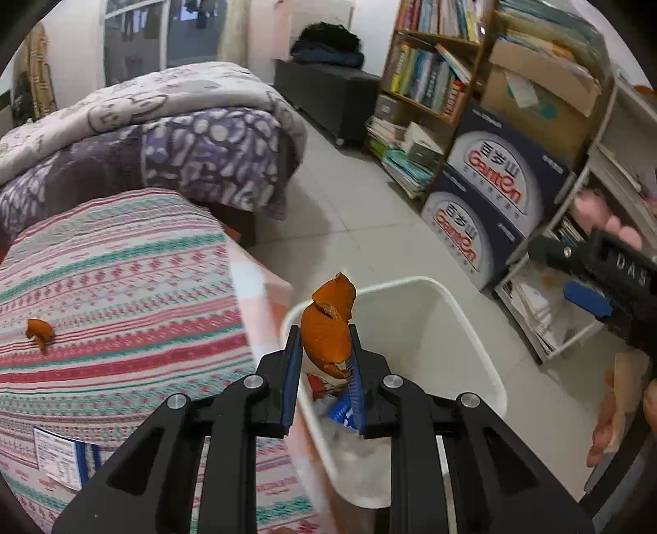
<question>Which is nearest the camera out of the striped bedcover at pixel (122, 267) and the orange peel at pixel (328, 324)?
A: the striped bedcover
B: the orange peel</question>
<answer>B</answer>
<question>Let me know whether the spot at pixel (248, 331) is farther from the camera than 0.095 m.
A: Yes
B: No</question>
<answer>A</answer>
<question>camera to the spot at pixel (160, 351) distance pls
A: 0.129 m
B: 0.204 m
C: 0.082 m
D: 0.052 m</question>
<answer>B</answer>
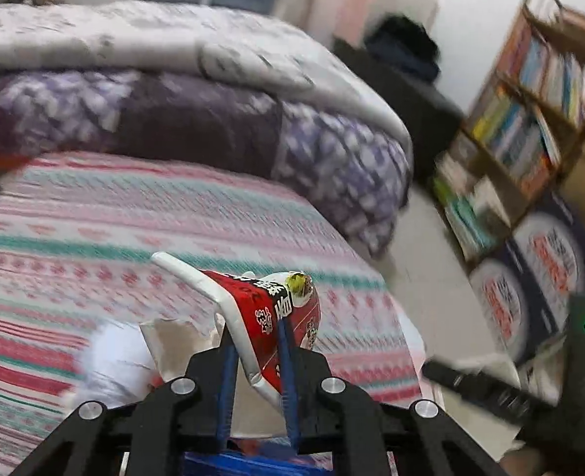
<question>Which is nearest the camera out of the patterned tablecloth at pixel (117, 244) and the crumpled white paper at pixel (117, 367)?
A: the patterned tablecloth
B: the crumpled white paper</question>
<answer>B</answer>
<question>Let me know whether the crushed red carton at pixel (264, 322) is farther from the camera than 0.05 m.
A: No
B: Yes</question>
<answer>B</answer>
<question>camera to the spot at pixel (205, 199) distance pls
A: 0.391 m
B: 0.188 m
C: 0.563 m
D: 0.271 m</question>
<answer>A</answer>
